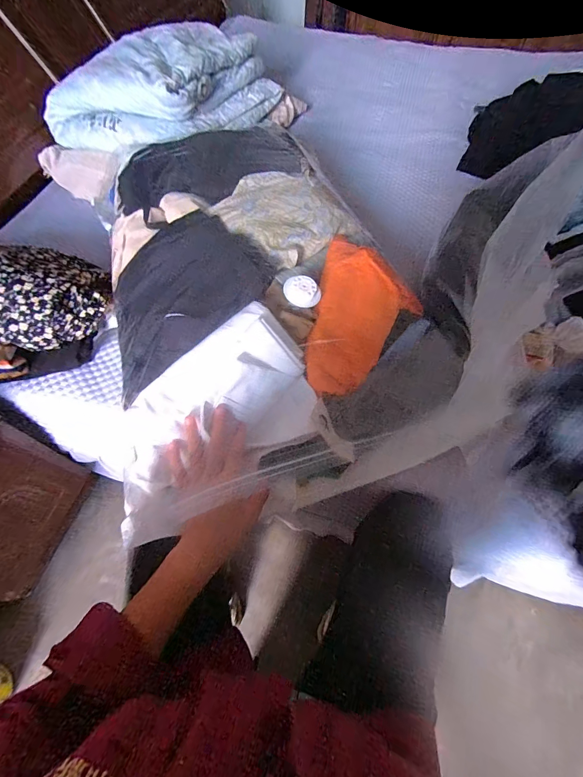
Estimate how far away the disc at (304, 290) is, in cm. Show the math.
Endpoints: (282, 292), (321, 292)
True size ≈ 5.2 cm
Apparent size = 321 − 282 = 39 px
Focal length ≈ 340 px
Distance from the camera = focal length × true size / apparent size = 340 × 5.2 / 39 = 45.3 cm
